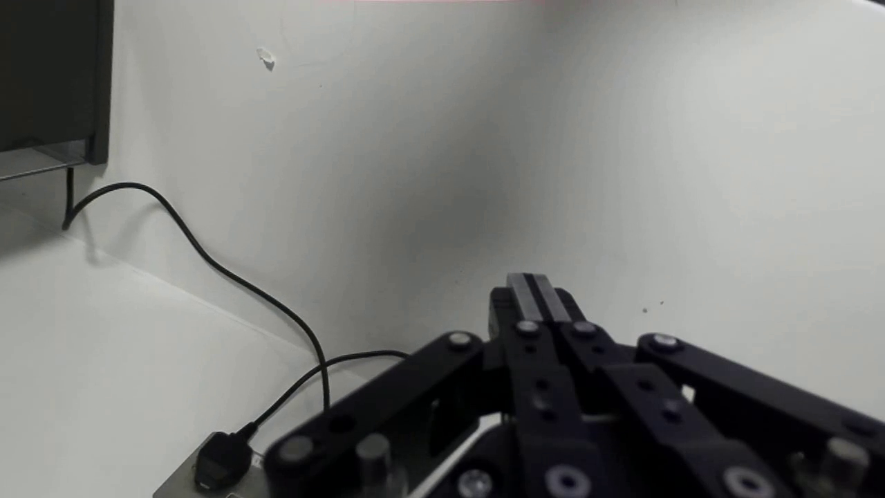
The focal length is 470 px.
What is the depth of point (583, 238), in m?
0.497
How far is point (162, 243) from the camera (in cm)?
64.5
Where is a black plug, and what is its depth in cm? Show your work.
Position in the image: (225, 452)
Edge pixels: (198, 452), (251, 460)
Size in the image = sqrt((251 - 198)^2 + (460 - 452)^2) = 54 px
True size: about 4.9 cm
Distance from the camera = focal length * true size / size in the image = 470 * 4.9 / 54 = 42.6 cm
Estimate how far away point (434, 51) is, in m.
0.470
